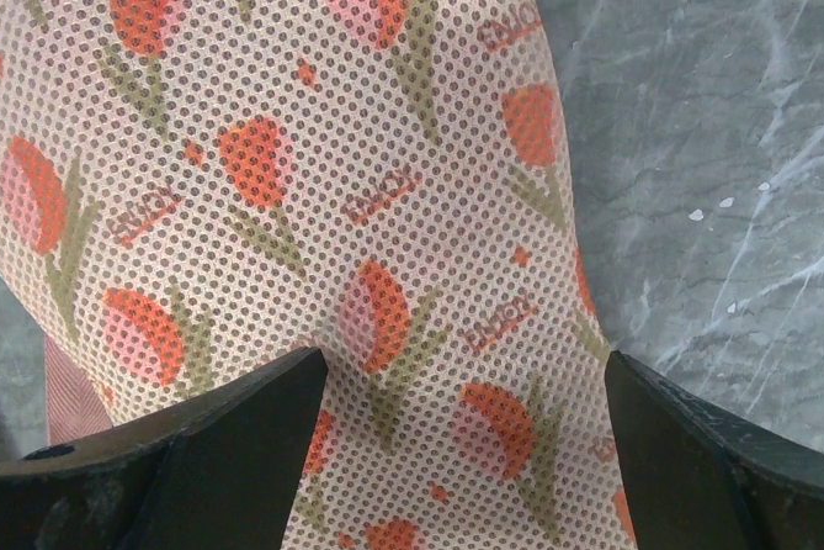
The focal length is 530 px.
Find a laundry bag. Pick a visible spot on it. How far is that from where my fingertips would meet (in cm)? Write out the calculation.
Where the fingertips would meet: at (463, 361), depth ≈ 14.9 cm
Laundry bag: at (371, 234), depth ≈ 13.9 cm
Forward = object depth - fingertip depth = 13.9 - 14.9 = -1.0 cm
Right of the fingertips ≈ -2.4 cm
Down from the fingertips ≈ -3.4 cm
Straight-line distance = √(forward² + right² + down²) = √((-1.0)² + (-2.4)² + (-3.4)²) = 4.3 cm
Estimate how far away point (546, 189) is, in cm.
14.4
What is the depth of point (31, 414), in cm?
21.1
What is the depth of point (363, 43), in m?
0.132
